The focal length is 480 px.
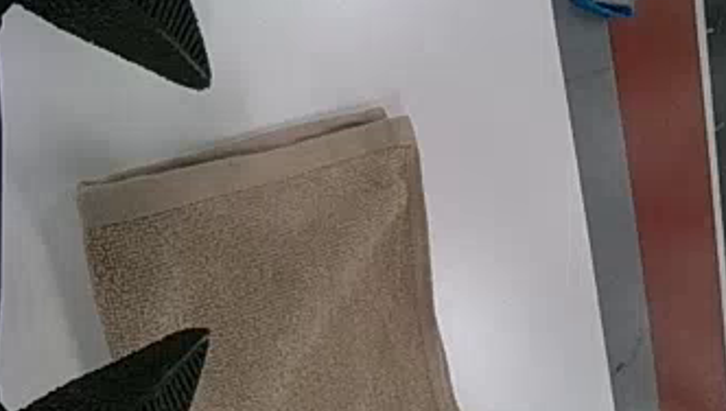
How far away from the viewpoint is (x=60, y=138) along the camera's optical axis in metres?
0.23

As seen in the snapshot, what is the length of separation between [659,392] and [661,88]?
1.46 metres

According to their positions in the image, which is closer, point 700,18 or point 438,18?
point 438,18

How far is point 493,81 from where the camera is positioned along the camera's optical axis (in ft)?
1.14

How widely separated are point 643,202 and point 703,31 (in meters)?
1.05

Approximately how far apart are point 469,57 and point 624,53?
192.7 cm

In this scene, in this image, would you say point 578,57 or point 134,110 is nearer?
point 134,110

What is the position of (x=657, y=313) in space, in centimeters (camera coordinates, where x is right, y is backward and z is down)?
(140.4, -214.5, 51.7)

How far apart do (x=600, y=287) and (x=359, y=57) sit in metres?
1.89

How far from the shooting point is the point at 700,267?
2.41 meters

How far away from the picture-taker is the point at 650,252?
2.08 meters

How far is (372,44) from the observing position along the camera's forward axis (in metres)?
0.30

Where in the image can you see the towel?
[296,276]

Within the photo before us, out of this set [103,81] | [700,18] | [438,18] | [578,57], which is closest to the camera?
[103,81]

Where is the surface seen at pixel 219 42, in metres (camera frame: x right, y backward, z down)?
(-0.075, -0.254, -0.086)

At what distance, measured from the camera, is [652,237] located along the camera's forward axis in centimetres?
208.8

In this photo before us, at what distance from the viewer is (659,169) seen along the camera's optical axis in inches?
82.57

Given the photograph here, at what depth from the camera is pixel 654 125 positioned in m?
2.05
